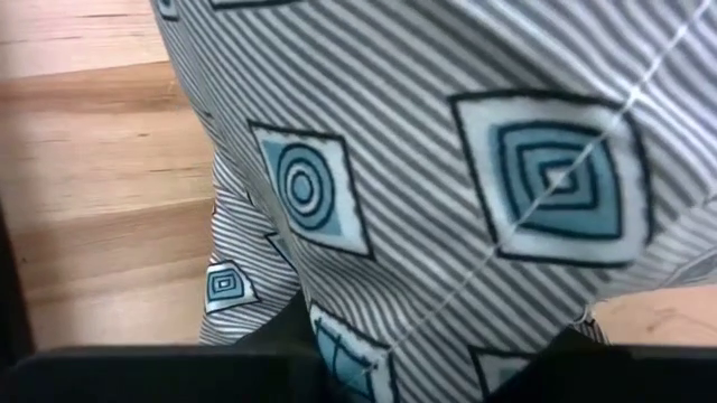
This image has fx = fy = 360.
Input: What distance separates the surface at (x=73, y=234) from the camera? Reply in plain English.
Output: I'd say 11.3cm.
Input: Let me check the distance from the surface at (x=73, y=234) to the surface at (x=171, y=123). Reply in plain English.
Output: My estimate is 4.7cm.
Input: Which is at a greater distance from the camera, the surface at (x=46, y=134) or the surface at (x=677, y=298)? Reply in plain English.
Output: The surface at (x=677, y=298) is further.
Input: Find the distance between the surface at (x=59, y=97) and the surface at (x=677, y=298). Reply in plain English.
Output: About 22.4cm apart.
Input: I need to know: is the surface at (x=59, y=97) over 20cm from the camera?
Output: no
